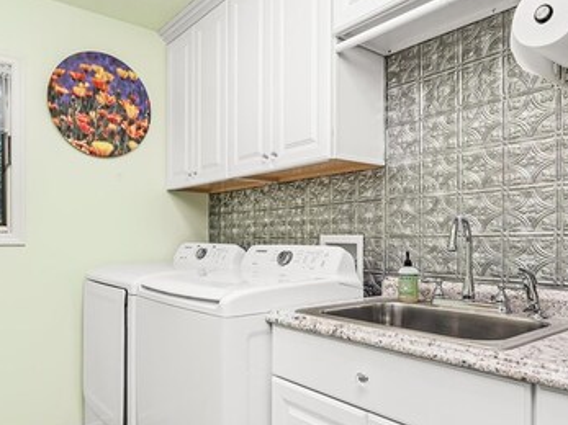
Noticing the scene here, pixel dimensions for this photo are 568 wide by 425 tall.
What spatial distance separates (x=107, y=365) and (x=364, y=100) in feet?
5.38

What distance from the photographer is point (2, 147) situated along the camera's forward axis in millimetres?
2249

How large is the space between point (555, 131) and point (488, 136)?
206mm

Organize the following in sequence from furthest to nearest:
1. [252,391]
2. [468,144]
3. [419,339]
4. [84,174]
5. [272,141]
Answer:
[84,174], [272,141], [468,144], [252,391], [419,339]

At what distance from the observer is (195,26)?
2.57 metres

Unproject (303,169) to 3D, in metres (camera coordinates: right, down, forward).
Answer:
(0.08, -0.19, 2.06)

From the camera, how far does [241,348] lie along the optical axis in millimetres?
1394

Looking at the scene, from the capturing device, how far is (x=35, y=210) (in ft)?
7.61

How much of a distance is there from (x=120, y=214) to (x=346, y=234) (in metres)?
1.38

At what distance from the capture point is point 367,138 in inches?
74.5

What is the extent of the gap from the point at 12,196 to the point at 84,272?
1.79ft

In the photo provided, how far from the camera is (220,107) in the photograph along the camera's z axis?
235 centimetres

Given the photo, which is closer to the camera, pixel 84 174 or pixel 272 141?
pixel 272 141

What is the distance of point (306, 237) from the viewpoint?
90.4 inches

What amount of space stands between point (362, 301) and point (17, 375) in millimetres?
1836

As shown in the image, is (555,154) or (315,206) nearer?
(555,154)

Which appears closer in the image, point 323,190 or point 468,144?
point 468,144

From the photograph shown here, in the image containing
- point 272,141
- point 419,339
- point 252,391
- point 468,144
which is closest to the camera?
point 419,339

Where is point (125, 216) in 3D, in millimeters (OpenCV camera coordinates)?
(-966, 29, 2660)

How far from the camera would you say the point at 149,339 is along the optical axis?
1.70 m

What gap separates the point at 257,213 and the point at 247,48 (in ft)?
2.95

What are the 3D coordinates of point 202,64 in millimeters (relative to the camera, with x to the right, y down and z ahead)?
(-459, -804, 2496)

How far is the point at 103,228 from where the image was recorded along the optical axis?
2.57 meters
